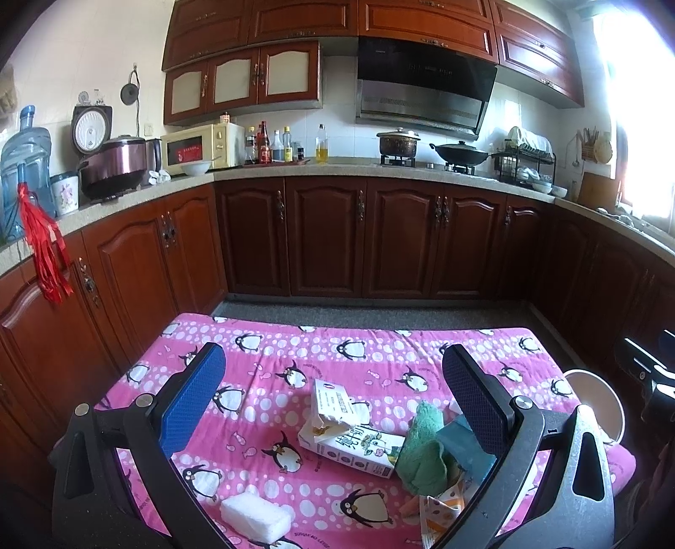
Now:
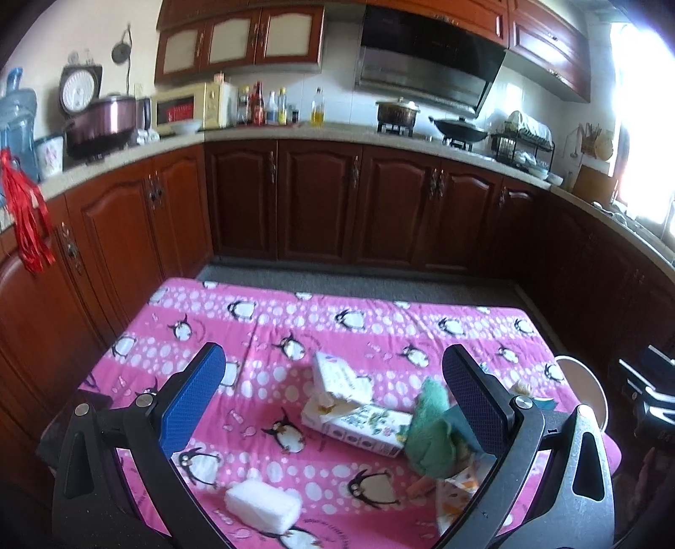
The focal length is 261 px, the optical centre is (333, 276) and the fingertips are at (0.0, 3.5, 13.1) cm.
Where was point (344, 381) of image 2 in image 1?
[338, 405]
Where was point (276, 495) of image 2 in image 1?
[269, 508]
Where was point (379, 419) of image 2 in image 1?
[372, 441]
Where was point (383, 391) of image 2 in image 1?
[380, 416]
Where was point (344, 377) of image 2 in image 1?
[338, 401]
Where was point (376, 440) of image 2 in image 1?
[368, 460]
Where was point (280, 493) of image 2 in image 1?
[274, 507]
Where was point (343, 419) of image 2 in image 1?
[336, 440]
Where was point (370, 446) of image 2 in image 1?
[363, 467]
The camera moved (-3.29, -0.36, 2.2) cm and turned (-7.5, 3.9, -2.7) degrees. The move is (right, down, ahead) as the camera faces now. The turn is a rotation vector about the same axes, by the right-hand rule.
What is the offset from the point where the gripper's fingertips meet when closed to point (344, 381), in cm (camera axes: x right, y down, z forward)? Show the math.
Same point in image 1: (338, 405)
Lens distortion: small
Without the rotation = (338, 405) rotated by (7.5, -3.9, 2.7) degrees = (315, 365)
Shift in x = 315 - 344 = -29 px
Pixels from centre = 315 - 333 = -18 px
Depth = (focal length × move right - pixels from centre × move ahead) / shift = (261 × (-3.29) - (-18) × 2.2) / (-29) = (-858.69 - (-39.6)) / (-29) = -819.09 / (-29) = 28.2 cm
Right of the camera ≈ 1.3 cm
Down from the camera ≈ 12.0 cm
From the fingertips = (right, down, depth) - fingertips = (1.3, 12.0, 28.2) - (0.0, 3.5, 13.1) = (1.3, 8.5, 15.1) cm
Between the fingers? no
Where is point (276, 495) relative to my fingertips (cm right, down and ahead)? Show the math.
Same point in image 1: (269, 508)
Lens distortion: too large to triangulate
Depth ≈ 16.7 cm
Right of the camera ≈ -5.2 cm
Down from the camera ≈ 19.5 cm
From the fingertips = (right, down, depth) - fingertips = (-5.2, 19.5, 16.7) - (0.0, 3.5, 13.1) = (-5.2, 16.0, 3.6) cm
Between the fingers? no
